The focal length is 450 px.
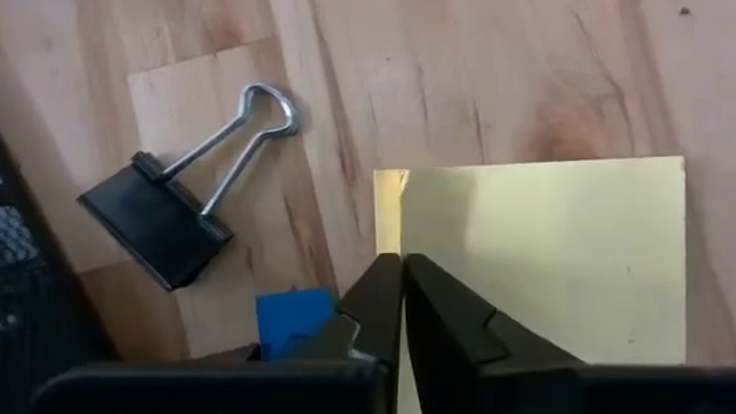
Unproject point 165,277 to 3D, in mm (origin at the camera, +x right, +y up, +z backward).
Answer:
(-51, -18, -112)

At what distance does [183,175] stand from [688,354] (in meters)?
0.142

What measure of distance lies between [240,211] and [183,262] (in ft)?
0.063

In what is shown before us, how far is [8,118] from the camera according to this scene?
12.3cm

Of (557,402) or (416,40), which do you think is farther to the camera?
(416,40)

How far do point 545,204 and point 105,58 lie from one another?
125mm

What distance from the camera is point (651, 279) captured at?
116 mm

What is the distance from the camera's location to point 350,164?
11.8 cm

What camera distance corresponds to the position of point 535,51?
4.52 inches

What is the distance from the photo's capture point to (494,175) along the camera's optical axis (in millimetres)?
116

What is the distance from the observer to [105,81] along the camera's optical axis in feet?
0.398

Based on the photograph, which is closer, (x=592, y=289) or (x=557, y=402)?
(x=557, y=402)

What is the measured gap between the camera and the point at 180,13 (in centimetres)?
12.0

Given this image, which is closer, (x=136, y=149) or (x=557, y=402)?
(x=557, y=402)

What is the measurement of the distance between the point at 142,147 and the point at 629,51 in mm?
132

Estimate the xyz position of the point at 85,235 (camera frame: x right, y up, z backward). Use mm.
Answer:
(-78, -8, -123)

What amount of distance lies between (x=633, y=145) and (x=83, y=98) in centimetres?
14.8

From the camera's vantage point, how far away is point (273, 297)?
0.113m

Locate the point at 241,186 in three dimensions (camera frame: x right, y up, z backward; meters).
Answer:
(-0.034, 0.006, -0.120)

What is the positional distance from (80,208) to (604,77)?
14.5cm

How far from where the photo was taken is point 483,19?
115 mm
